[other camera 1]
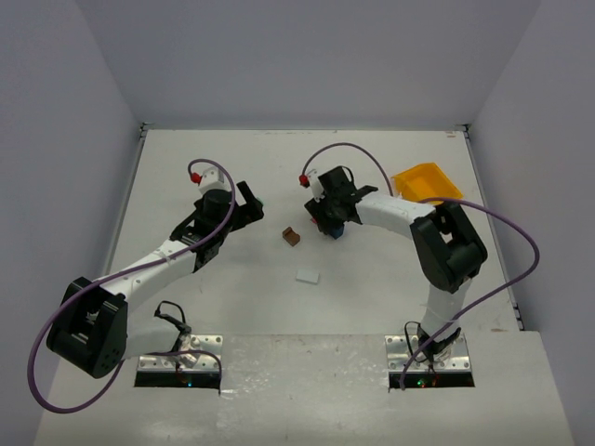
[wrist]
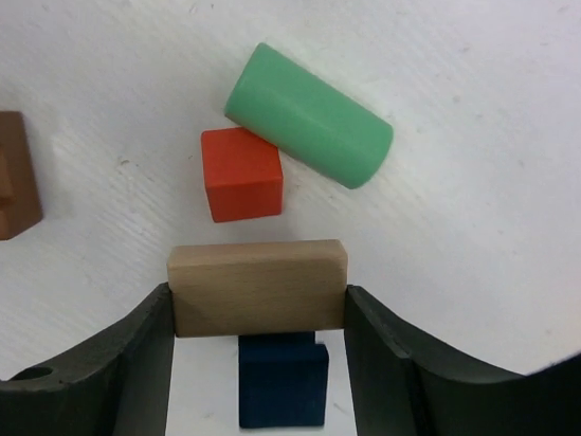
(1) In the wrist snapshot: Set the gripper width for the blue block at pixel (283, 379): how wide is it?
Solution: About 1.1 inches
